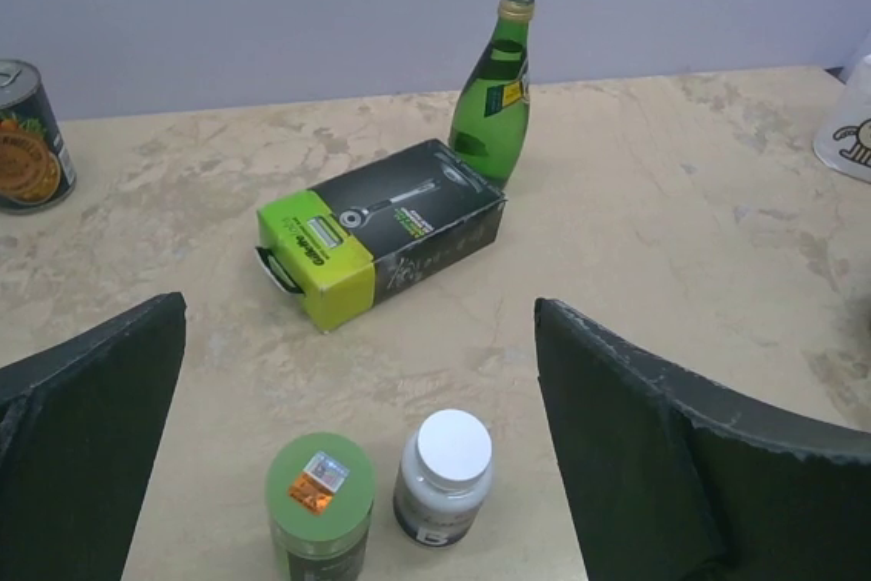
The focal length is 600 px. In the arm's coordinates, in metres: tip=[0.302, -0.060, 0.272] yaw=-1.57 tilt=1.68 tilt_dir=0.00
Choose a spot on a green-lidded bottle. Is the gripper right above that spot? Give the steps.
Green-lidded bottle: at (321, 506)
Where the gripper would land: below the picture
Gap right in the picture ~ -0.013 m
Gap up in the picture ~ 0.015 m
Picture right, in the arm's axes = (cos(yaw), sin(yaw)) = (cos(-1.57), sin(-1.57)) = (0.001, -1.000)
Picture up, in the arm's axes = (-sin(yaw), cos(yaw)) = (1.000, 0.001)
Move = gap right * picture right + gap up * picture up = -0.013 * (0.001, -1.000) + 0.015 * (1.000, 0.001) = (0.015, 0.013) m
New position = tip + move = (0.302, -0.060) + (0.015, 0.013) = (0.317, -0.047) m
Distance to move = sqrt(0.015**2 + 0.013**2) = 0.01985 m
Lined up (within 0.02 m)? 0.01985 < 0.02, so yes
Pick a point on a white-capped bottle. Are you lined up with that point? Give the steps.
White-capped bottle: at (446, 477)
Where the gripper would land: below the picture
Gap right in the picture ~ 0.046 m
Gap up in the picture ~ 0.039 m
Picture right, in the arm's axes = (cos(yaw), sin(yaw)) = (cos(-1.57), sin(-1.57)) = (0.001, -1.000)
Picture up, in the arm's axes = (-sin(yaw), cos(yaw)) = (1.000, 0.001)
Move = gap right * picture right + gap up * picture up = 0.046 * (0.001, -1.000) + 0.039 * (1.000, 0.001) = (0.039, -0.046) m
New position = tip + move = (0.302, -0.060) + (0.039, -0.046) = (0.341, -0.106) m
Distance to move = sqrt(0.039**2 + (-0.046)**2) = 0.060 m
Lined up (within 0.02 m)? 0.060 >= 0.02, so no
